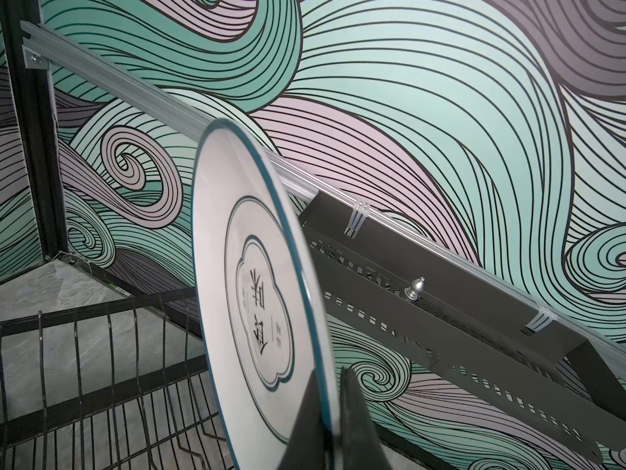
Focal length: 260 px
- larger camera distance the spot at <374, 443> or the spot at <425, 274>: The spot at <425, 274>
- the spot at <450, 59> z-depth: 0.281 metres
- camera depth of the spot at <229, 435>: 0.188 metres
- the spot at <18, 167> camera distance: 0.502 metres
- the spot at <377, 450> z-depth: 0.064 metres
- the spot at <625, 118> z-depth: 0.252 metres
